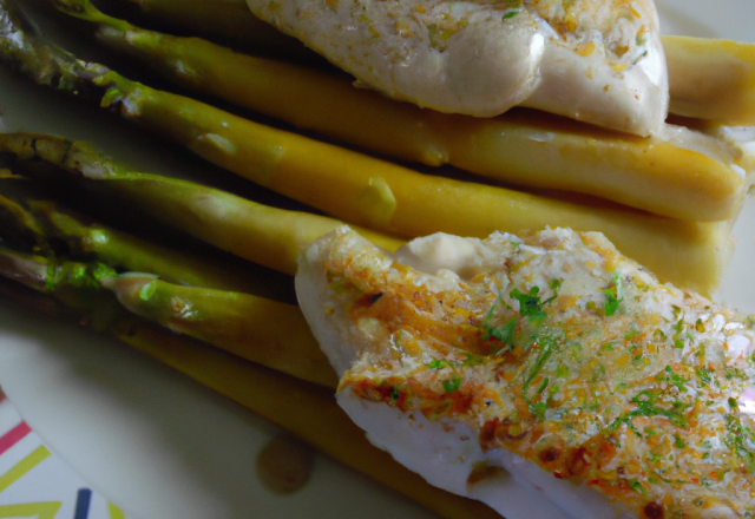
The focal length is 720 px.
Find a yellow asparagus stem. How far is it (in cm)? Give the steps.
Pixel: (424, 195)
Endpoints: (122, 110), (726, 261)
Size in pixels = √((726 − 122)² + (261 − 110)²) = 623 px
Actual size ≈ 15.0 cm
Depth = focal length × actual size ÷ size in pixels = 720 × 15.0 ÷ 623 = 17.3 cm
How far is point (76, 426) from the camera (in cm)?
17.0
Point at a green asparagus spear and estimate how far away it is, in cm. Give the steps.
Pixel: (143, 253)
Endpoints: (37, 219), (270, 290)
Size in pixels = √((270 − 37)² + (290 − 219)²) = 244 px
Actual size ≈ 6.1 cm
Depth = focal length × actual size ÷ size in pixels = 720 × 6.1 ÷ 244 = 18.0 cm
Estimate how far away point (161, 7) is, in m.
0.20
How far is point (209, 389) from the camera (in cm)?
17.6
